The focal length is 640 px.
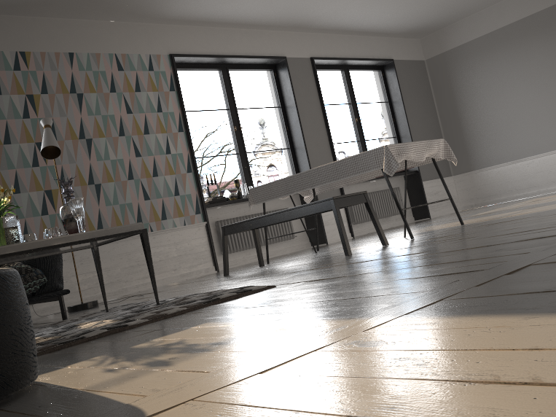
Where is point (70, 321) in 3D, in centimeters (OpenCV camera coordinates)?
(-131, 72, 417)

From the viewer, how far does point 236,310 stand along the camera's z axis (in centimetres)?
268

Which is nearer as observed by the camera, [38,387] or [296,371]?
[296,371]

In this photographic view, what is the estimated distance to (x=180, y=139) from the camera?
7514 mm

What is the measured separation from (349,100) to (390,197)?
1.63 metres

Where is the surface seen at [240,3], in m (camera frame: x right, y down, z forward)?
(-0.44, -2.40, 7.46)

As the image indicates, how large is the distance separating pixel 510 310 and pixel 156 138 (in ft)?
20.8

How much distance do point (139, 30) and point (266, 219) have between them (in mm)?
3233

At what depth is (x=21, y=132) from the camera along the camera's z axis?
21.0 feet

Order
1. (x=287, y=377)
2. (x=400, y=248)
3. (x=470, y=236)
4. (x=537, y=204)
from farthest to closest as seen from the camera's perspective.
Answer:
(x=537, y=204) → (x=400, y=248) → (x=470, y=236) → (x=287, y=377)

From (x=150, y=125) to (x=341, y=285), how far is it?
16.6ft

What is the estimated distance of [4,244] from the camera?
3534 mm

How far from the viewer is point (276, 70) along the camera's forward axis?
29.2ft

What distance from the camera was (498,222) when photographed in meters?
4.75

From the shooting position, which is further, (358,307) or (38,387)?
(358,307)

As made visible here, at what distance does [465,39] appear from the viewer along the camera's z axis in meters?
10.2

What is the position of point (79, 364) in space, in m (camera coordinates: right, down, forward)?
(-0.63, 0.49, 2.09)

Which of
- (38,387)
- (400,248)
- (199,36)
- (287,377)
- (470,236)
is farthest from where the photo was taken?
(199,36)

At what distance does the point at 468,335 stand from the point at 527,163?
9168mm

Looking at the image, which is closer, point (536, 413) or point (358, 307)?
point (536, 413)

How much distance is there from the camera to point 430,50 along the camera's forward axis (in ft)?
35.1

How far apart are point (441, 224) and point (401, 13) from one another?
387cm

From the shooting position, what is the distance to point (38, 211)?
20.9 feet
